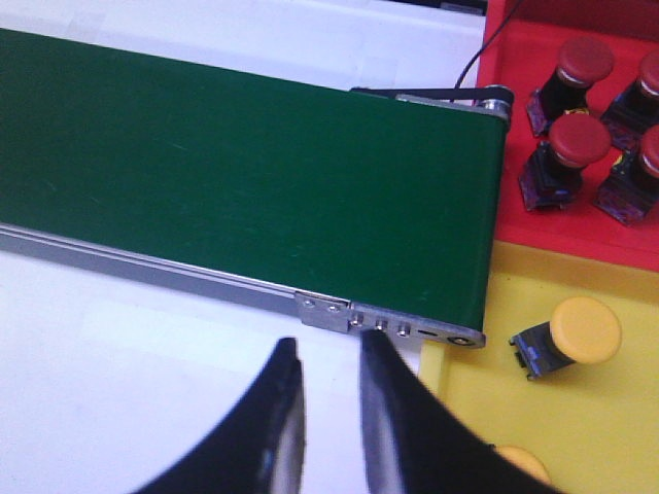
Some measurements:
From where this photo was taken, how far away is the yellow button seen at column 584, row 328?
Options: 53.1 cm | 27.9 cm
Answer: 27.9 cm
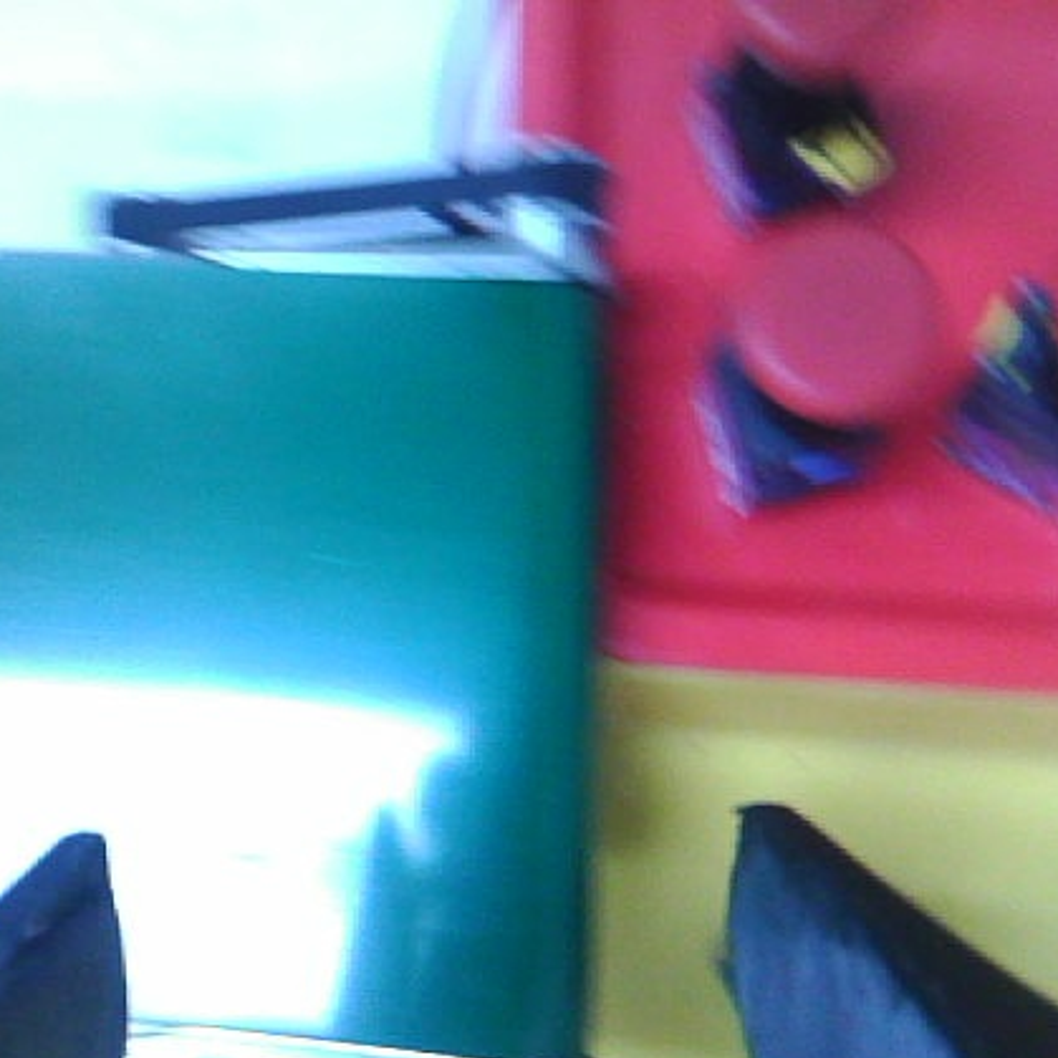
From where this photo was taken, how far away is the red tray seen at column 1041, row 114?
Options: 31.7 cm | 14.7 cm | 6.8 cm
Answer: 31.7 cm
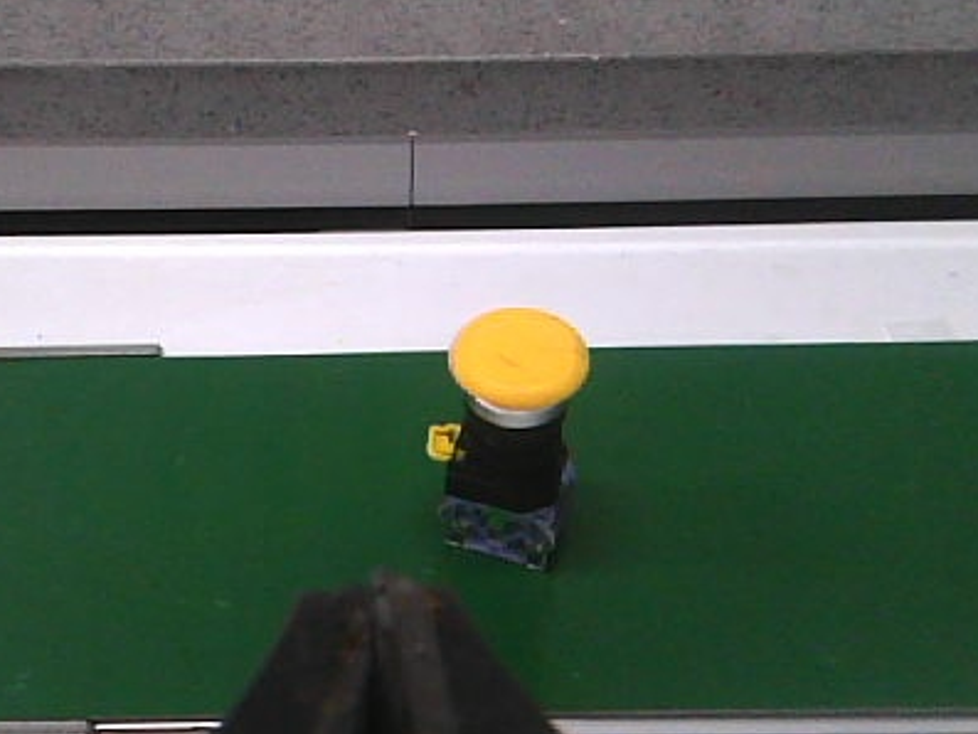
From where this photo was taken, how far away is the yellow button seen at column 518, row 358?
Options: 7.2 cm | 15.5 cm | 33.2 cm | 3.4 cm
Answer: 33.2 cm
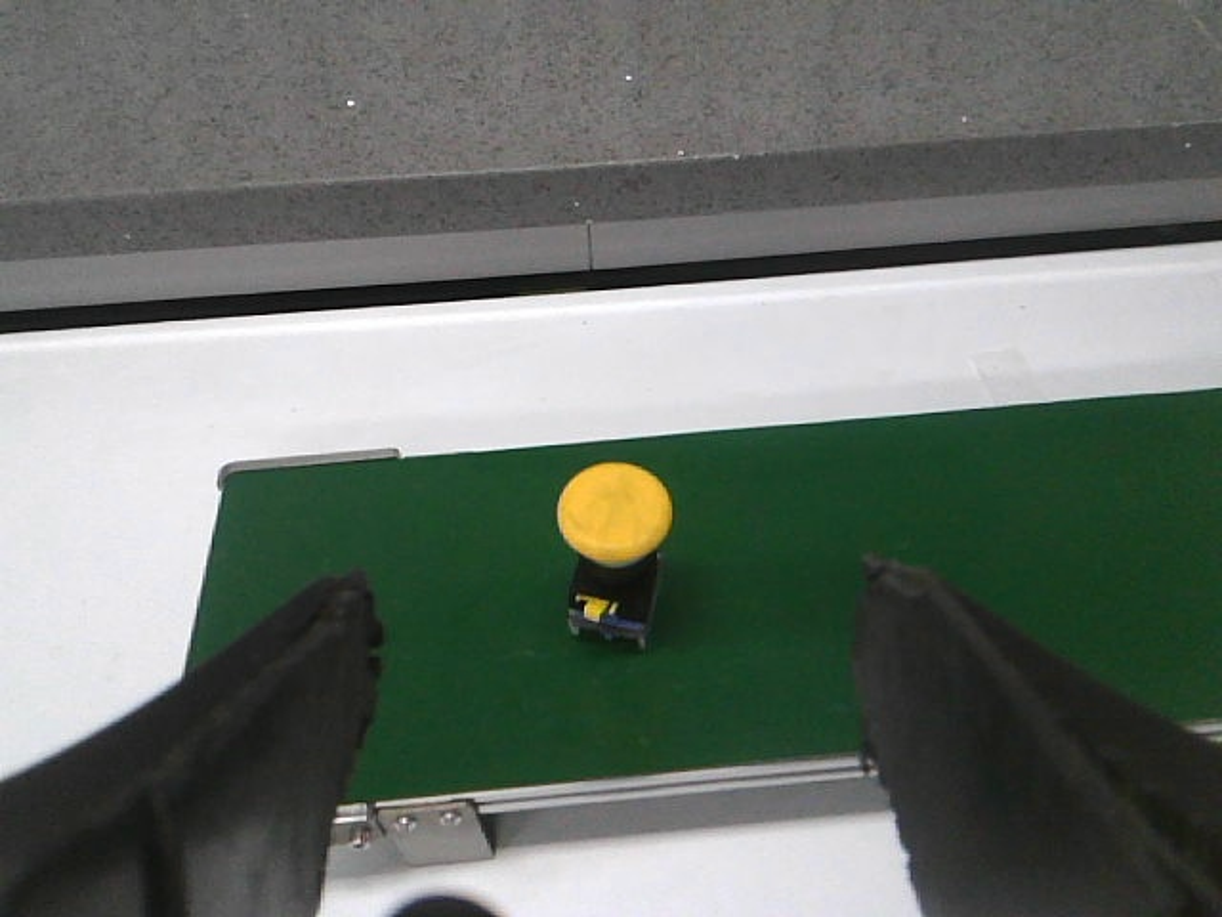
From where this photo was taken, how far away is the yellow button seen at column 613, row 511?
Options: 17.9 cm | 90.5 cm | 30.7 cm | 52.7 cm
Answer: 30.7 cm
